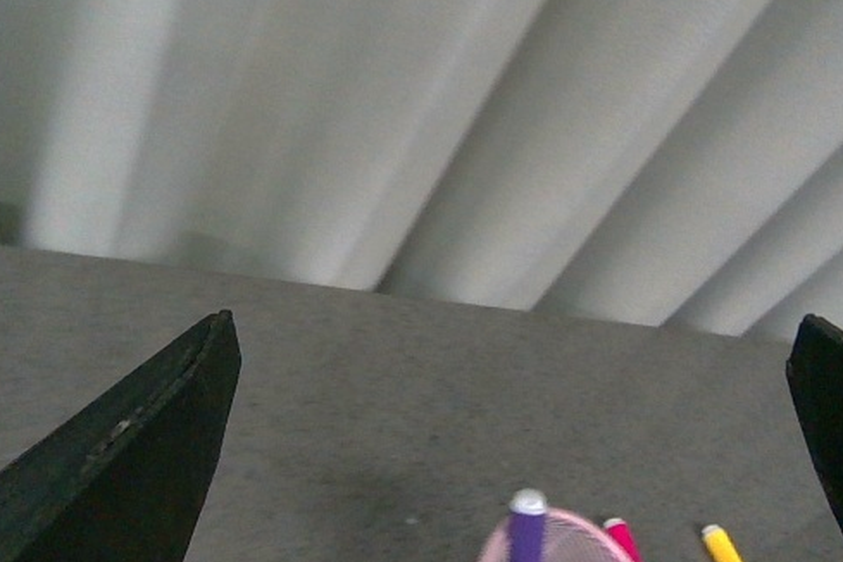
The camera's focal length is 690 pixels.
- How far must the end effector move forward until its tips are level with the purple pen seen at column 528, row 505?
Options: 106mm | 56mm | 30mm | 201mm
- 106mm
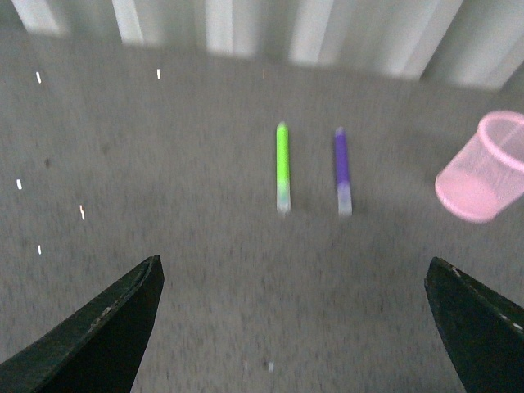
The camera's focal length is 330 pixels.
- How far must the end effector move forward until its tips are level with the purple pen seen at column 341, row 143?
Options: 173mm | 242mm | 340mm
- 340mm
